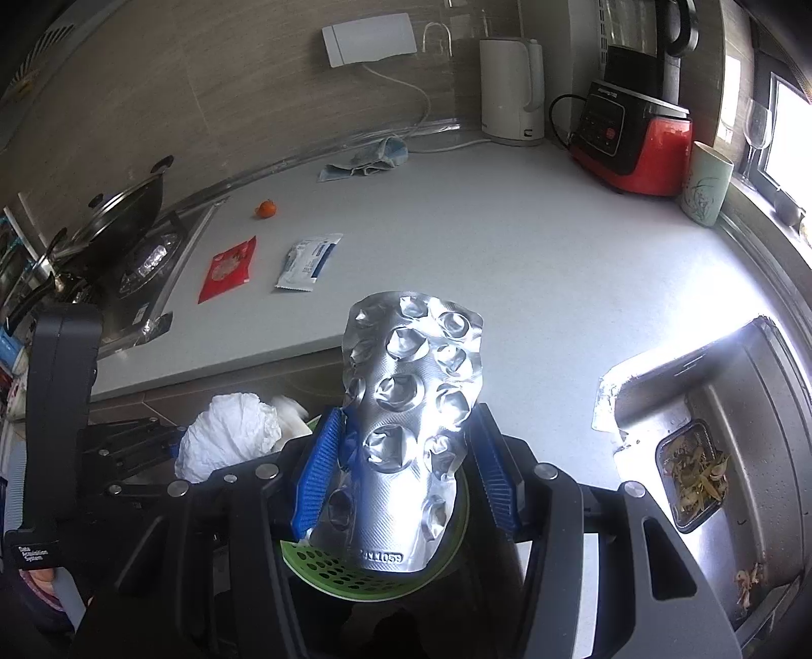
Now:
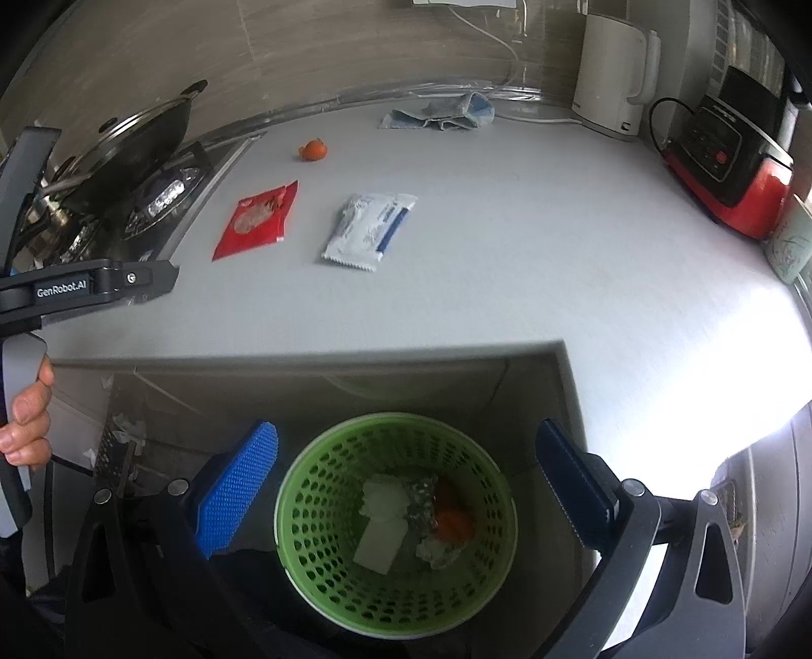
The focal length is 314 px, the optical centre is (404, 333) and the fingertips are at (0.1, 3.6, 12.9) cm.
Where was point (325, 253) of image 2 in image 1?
[277, 284]
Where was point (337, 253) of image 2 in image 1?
[285, 283]
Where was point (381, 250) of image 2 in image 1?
[315, 276]
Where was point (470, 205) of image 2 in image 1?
[384, 232]
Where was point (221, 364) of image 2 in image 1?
[212, 372]
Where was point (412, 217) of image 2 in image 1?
[339, 249]
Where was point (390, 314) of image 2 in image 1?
[322, 317]
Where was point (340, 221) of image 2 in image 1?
[287, 261]
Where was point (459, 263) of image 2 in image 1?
[373, 275]
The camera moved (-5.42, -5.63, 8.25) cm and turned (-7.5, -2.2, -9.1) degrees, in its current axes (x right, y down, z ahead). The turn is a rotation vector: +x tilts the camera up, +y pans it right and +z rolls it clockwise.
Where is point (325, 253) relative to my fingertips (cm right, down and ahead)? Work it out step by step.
In image 1: (277, 284)
Lens distortion: too large to triangulate
Depth ~ 26.2 cm
Right of the camera ~ -7.0 cm
Down from the camera ~ -7.0 cm
Offset = (right, down, depth) - fingertips = (-7.0, -7.0, 26.2) - (0.1, 3.6, 12.9) = (-7.1, -10.6, 13.3) cm
Is that point where the fingertips would close? no
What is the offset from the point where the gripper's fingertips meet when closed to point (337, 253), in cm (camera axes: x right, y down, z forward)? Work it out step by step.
In image 1: (285, 283)
Lens distortion: too large to triangulate
Depth ~ 26.0 cm
Right of the camera ~ -5.8 cm
Down from the camera ~ -6.9 cm
Offset = (right, down, depth) - fingertips = (-5.8, -6.9, 26.0) - (0.1, 3.6, 12.9) = (-5.9, -10.5, 13.1) cm
Is that point where the fingertips would close? no
